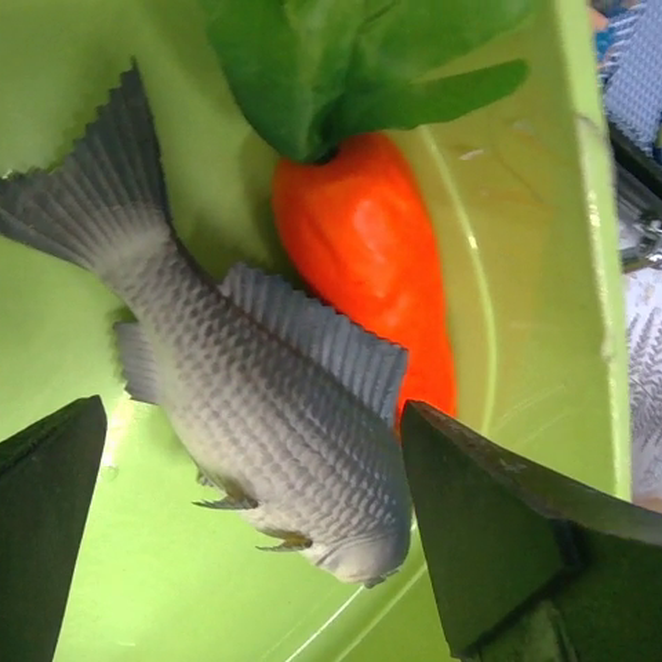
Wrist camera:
[request] How far the fingers are from the carrot at (355, 228) (inches)? Reply in plain English.
[reply] The gap between the jaw tips and the carrot at (355, 228) is about 2.2in.
